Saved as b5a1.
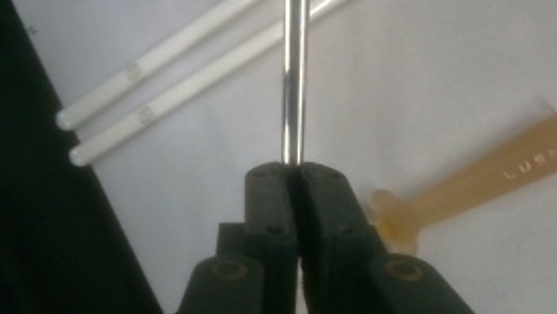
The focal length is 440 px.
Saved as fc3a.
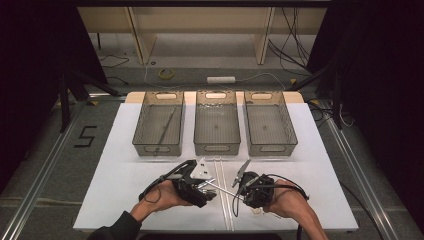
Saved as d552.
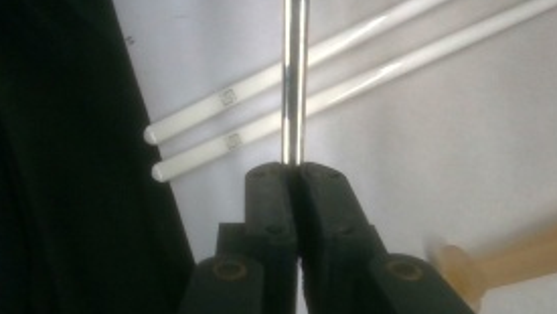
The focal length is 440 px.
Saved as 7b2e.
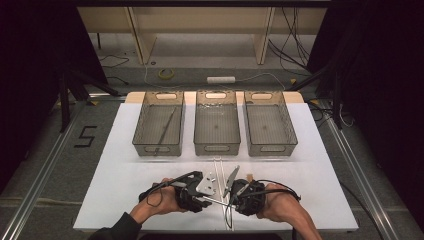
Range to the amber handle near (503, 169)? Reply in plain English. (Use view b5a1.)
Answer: 15.2 cm.
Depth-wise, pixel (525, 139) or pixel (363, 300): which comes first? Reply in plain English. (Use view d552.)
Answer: Pixel (363, 300) is closest.
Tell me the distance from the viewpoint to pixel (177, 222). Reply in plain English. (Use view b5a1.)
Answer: Pixel (177, 222) sits about 16.0 cm away.
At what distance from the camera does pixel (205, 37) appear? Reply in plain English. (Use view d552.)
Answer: Pixel (205, 37) sits about 15.7 cm away.
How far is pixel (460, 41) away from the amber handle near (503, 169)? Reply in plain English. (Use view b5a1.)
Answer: Straight line: 4.8 cm.
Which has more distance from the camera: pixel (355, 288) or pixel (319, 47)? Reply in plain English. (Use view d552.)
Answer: pixel (319, 47)
